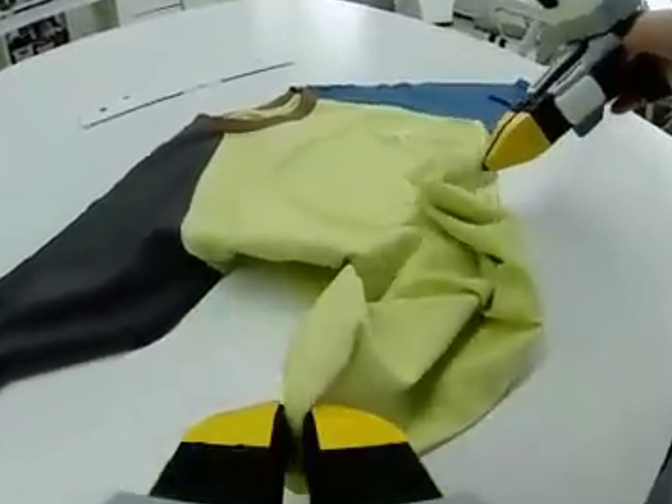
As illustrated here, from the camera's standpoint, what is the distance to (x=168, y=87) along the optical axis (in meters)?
0.445

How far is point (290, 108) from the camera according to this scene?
39.4 centimetres

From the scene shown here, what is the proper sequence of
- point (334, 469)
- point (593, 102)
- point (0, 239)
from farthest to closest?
point (0, 239), point (593, 102), point (334, 469)

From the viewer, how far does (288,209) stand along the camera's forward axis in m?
0.267

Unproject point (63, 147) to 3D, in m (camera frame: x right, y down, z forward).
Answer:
(-0.288, -0.111, 0.339)

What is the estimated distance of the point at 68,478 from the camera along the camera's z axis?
133mm

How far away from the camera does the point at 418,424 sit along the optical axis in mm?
160

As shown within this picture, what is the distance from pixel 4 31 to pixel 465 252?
235.4 cm

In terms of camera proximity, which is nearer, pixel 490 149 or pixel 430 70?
pixel 490 149

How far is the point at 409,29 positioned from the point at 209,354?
758 millimetres

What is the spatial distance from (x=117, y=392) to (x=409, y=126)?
0.336 m

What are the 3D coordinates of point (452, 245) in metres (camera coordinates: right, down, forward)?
(0.071, -0.004, 0.235)

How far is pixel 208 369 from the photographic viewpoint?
0.188 metres

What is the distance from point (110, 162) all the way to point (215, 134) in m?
0.104

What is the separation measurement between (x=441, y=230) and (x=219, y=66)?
422mm

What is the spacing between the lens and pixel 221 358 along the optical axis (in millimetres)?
193

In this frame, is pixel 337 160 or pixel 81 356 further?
pixel 337 160

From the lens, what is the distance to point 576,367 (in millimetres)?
197

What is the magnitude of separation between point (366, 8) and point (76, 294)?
3.063 feet

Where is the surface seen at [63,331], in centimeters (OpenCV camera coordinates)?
(-15.2, 4.7, 18.2)

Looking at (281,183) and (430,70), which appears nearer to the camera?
(281,183)

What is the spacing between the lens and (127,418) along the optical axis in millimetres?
162

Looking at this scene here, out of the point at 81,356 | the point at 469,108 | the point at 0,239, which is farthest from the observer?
the point at 469,108
